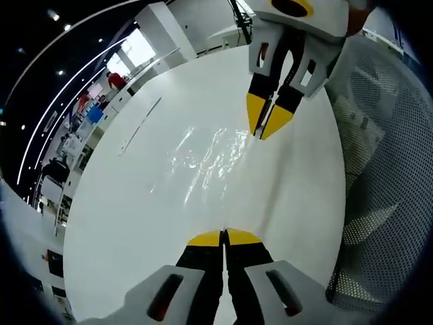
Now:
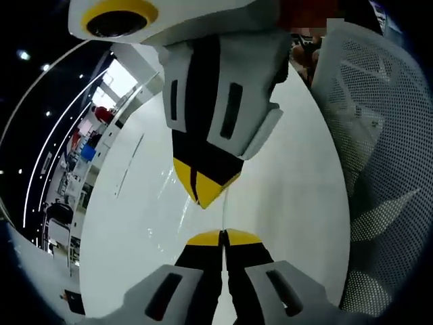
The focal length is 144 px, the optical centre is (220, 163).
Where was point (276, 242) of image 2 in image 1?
[281, 199]
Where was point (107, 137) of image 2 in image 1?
[116, 102]
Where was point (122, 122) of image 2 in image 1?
[134, 91]
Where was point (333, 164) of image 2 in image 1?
[335, 147]
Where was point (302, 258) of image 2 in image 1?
[303, 219]
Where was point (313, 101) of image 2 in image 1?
[327, 97]
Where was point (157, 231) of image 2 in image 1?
[164, 183]
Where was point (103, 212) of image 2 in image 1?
[105, 168]
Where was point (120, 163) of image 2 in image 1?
[131, 123]
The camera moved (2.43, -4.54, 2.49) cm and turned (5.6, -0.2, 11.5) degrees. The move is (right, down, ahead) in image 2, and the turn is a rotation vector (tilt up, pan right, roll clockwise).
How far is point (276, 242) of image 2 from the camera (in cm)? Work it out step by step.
Match in image 1: (281, 199)
Lens distortion: too large to triangulate
Depth by eye: about 14.0 cm
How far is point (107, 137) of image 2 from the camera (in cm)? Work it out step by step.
Match in image 1: (116, 102)
Lens distortion: too large to triangulate
Depth by eye: about 191.5 cm
